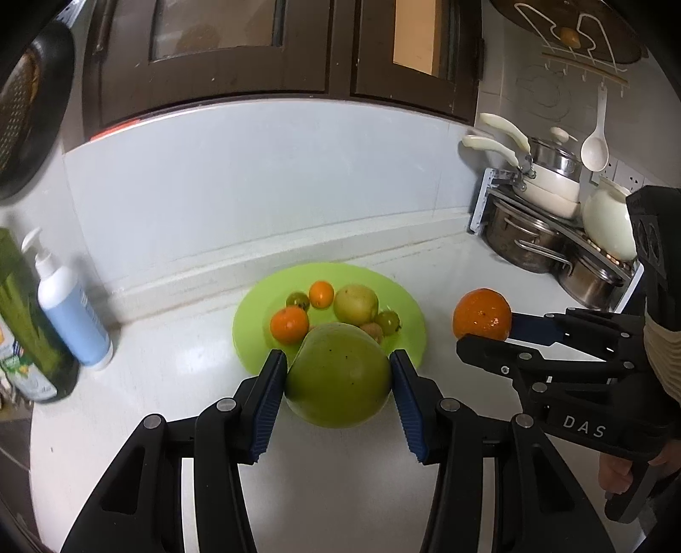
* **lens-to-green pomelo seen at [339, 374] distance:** 9.7cm
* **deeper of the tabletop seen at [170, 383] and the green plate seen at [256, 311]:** the green plate
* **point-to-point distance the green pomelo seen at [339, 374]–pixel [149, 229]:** 30.3cm
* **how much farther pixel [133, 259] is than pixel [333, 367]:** 16.6cm
